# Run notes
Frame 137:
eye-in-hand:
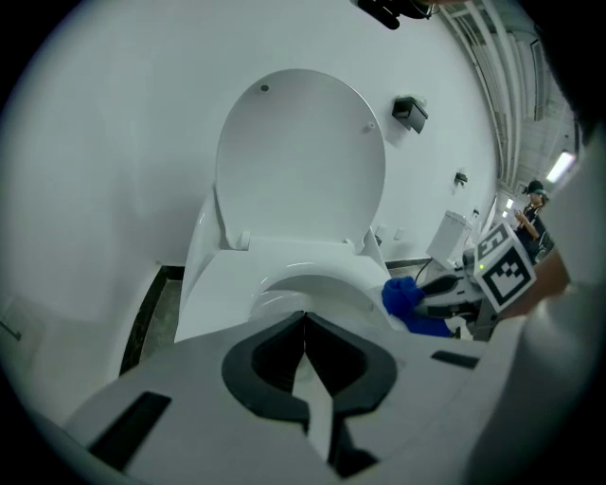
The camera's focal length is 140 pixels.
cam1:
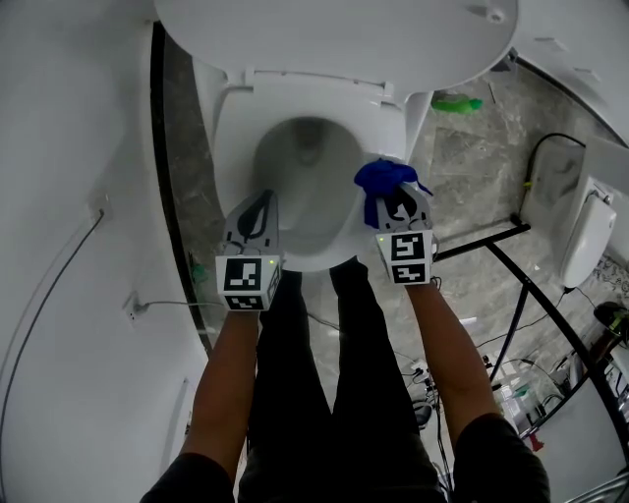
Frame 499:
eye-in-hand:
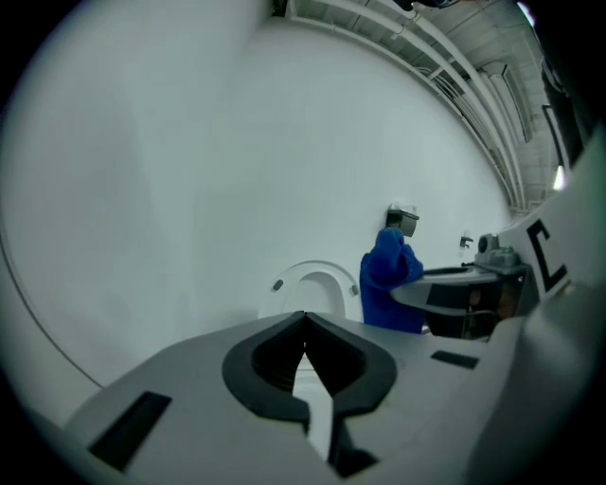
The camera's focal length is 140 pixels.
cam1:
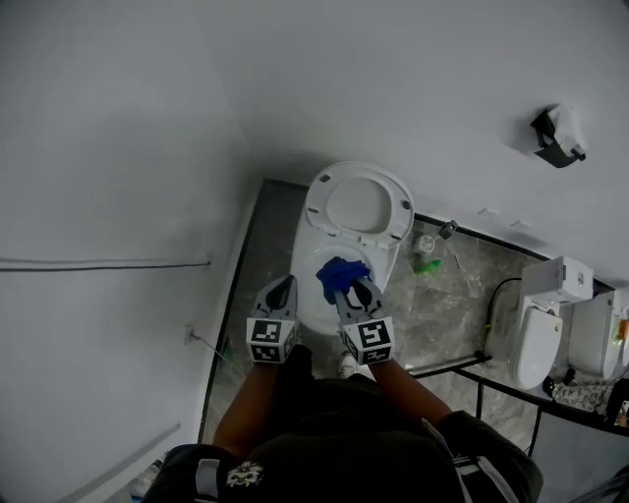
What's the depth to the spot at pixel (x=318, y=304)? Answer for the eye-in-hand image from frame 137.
I'd say 33.3 centimeters.
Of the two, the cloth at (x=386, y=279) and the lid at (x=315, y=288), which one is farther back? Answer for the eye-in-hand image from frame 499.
I'd go with the lid.
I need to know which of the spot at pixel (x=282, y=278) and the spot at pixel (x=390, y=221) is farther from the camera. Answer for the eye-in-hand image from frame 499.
The spot at pixel (x=390, y=221).
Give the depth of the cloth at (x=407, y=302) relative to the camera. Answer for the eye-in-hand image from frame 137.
The cloth at (x=407, y=302) sits about 17.5 centimeters away.
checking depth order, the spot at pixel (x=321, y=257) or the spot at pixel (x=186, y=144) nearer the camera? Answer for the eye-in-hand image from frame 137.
The spot at pixel (x=321, y=257) is closer to the camera.
